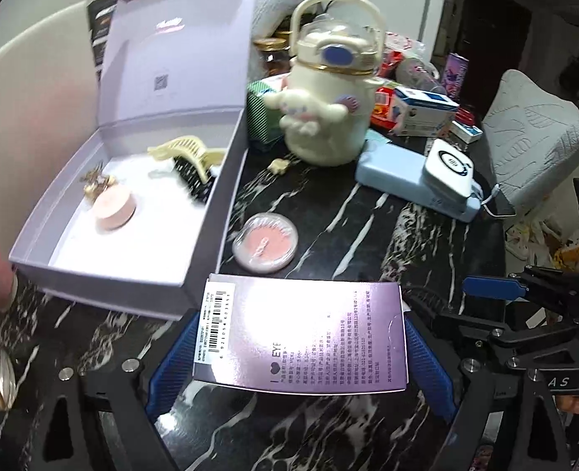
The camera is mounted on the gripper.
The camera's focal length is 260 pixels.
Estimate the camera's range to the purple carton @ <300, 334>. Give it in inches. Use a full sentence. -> In this image, the depth of the purple carton @ <300, 334> is roughly 3.9 inches.
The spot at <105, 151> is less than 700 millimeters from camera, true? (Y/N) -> Y
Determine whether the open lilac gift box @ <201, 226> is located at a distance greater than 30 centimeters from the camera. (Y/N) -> N
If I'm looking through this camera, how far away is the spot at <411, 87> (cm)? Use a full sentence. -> In camera coordinates, the spot at <411, 87> has a depth of 51.8 centimeters.
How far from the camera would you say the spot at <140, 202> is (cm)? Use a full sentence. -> The depth of the spot at <140, 202> is 24.9 centimeters.
